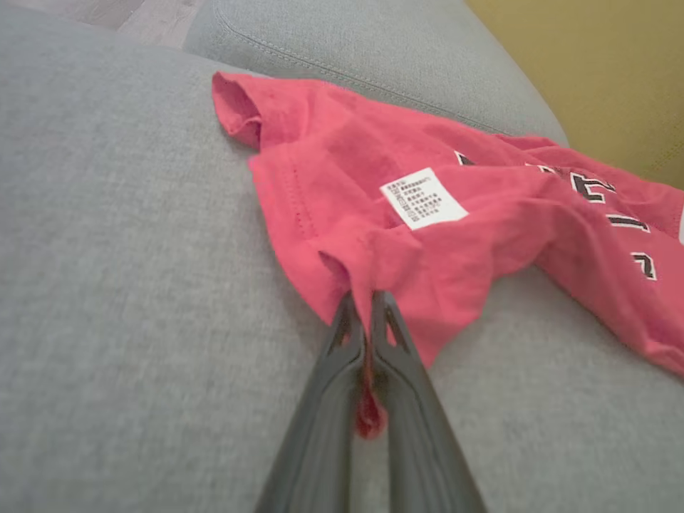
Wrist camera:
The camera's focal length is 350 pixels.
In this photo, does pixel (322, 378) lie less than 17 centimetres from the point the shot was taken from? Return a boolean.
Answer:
True
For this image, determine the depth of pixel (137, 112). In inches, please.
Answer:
6.6 inches, roughly.
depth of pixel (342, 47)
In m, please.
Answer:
It's 0.396 metres away.
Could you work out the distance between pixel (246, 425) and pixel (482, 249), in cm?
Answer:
roughly 10.1 centimetres
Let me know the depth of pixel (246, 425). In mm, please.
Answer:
I'd estimate 97 millimetres.
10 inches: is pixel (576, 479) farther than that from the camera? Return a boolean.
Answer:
False
